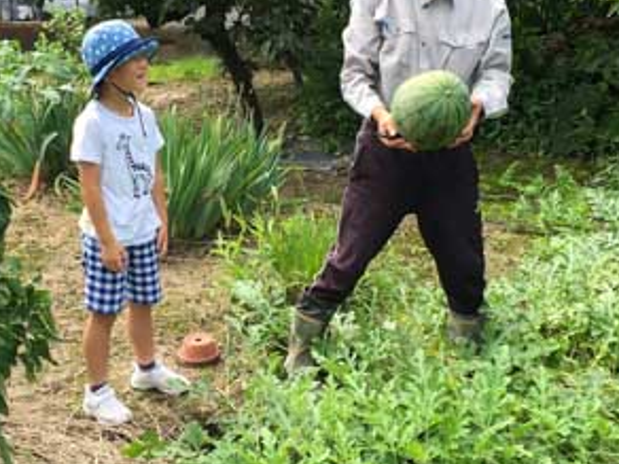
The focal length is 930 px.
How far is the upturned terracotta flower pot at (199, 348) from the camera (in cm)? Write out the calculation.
Opposite edges: (177, 350), (220, 350)
Actual size ≈ 17.8 cm
Size in the image = 220 - 177 = 43 px
Depth = focal length * actual size / size in the image = 930 * 17.8 / 43 = 385.0 cm
